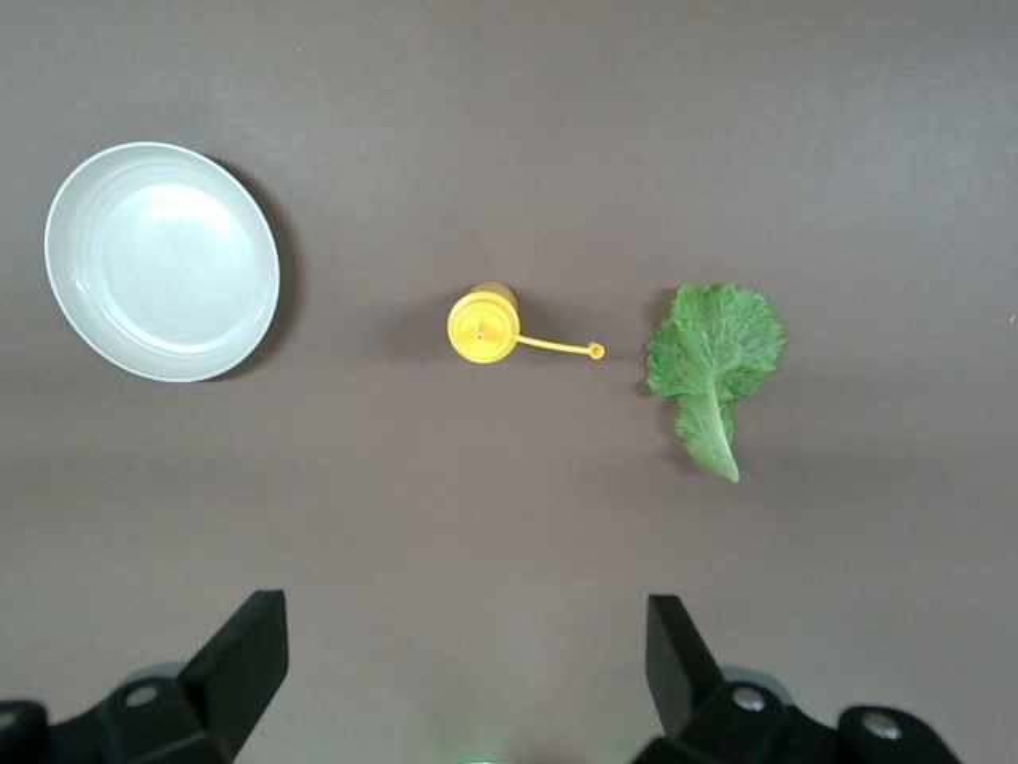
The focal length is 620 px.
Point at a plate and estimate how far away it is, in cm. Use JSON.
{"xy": [161, 247], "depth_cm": 52.9}
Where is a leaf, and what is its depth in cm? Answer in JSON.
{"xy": [719, 343], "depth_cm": 52.8}
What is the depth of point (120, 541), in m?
0.605
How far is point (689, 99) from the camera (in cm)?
50.0
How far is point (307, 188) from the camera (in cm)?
52.2
